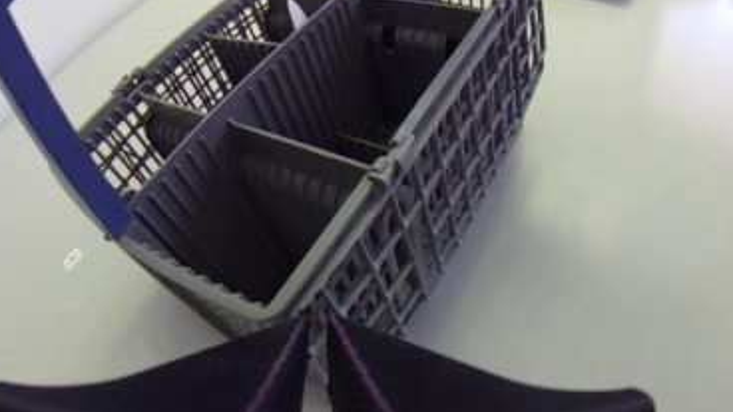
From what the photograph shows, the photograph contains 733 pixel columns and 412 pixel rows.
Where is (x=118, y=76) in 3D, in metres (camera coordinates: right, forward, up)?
(-0.288, 0.458, 0.154)

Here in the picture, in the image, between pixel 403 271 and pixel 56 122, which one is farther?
pixel 403 271

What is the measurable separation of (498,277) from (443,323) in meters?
0.038

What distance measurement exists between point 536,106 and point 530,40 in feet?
0.304

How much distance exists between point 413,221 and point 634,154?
0.644ft

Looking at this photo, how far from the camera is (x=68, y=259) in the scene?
0.297m

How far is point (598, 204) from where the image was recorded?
0.240 metres

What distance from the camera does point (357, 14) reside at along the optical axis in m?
0.210

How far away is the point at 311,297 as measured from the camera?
0.366ft

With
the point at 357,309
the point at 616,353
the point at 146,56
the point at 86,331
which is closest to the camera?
the point at 357,309

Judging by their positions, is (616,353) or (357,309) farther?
(616,353)

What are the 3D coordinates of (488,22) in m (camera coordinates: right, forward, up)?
(0.048, 0.160, 0.070)

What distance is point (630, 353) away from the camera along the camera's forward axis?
187mm

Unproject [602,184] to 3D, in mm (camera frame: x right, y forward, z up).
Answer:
(144, 247, 13)

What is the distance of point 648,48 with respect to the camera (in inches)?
12.27

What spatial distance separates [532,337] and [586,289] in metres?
0.039

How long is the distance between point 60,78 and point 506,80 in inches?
23.57

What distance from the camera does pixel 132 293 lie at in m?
0.266

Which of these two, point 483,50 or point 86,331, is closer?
point 483,50

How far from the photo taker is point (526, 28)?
198mm

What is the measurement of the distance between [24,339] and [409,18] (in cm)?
34.0

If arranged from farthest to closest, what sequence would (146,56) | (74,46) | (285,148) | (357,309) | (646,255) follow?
(74,46) → (146,56) → (646,255) → (285,148) → (357,309)

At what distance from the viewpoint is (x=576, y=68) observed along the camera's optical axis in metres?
0.311
